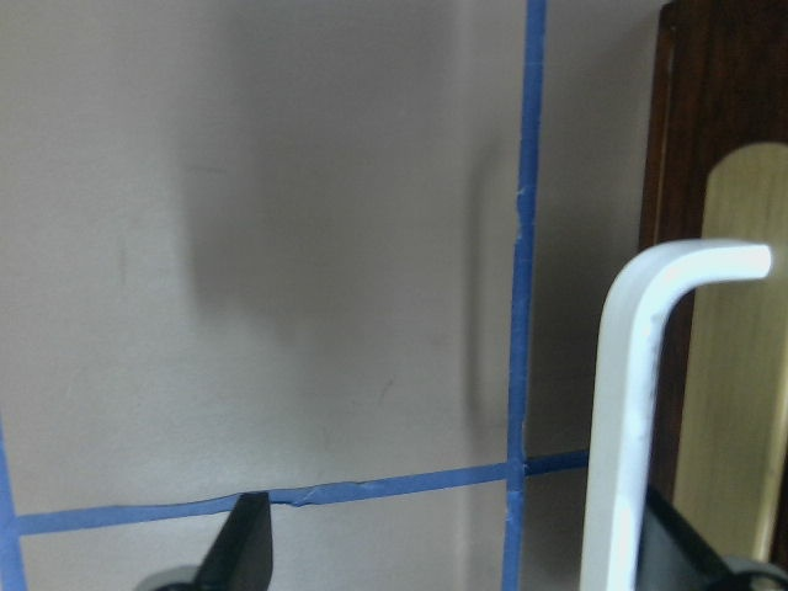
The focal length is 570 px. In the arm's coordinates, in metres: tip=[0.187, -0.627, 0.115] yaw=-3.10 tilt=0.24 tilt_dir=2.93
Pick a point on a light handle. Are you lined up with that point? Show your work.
Light handle: pixel (628, 406)
Where the gripper would land: (366, 376)
Error right in the picture: about 0.047 m
Error up in the picture: about 0.029 m (measured in the arm's xy plane; from this camera angle, the point appears below the landing spot)
Picture right, in the arm's axes = (cos(yaw), sin(yaw)) = (cos(-3.10), sin(-3.10)) = (-0.999, -0.042)
Picture up, in the arm's axes = (-sin(yaw), cos(yaw)) = (0.042, -0.999)
Move = error right * picture right + error up * picture up = 0.047 * (-0.999, -0.042) + 0.029 * (0.042, -0.999) = (-0.046, -0.031) m
Target = tip + move = (0.187, -0.627) + (-0.046, -0.031) = (0.141, -0.658) m
Length of the move = sqrt((-0.046)^2 + (-0.031)^2) = 0.055 m
Lined up (within 0.02 m)? 0.055 >= 0.02, so no
